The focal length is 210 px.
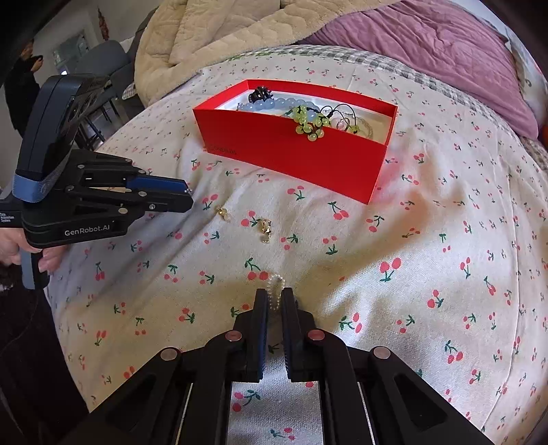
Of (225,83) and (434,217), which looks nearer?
(434,217)

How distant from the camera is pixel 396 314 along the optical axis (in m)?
0.106

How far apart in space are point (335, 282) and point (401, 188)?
110 mm

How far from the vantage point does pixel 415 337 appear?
9.6 centimetres

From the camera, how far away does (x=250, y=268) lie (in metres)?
0.140

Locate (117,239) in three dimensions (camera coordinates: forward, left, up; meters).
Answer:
(0.160, 0.149, 0.002)

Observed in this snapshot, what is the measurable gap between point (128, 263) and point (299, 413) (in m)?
0.166

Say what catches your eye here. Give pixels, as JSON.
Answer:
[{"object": "pearl ring", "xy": [275, 289]}]

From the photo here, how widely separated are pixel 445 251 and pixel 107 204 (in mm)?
234

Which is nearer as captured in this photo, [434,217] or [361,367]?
[361,367]

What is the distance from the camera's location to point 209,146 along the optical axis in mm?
200

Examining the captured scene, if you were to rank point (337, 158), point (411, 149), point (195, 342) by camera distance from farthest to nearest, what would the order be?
point (411, 149) > point (337, 158) > point (195, 342)

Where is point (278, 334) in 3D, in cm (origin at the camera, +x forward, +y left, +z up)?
(10.9, -0.2, -5.2)

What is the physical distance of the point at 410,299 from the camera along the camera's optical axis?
11.1cm

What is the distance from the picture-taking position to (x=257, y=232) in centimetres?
15.3

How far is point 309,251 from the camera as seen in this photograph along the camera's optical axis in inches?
5.46

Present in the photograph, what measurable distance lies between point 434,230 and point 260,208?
0.431 ft

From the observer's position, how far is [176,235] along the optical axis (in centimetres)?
15.8
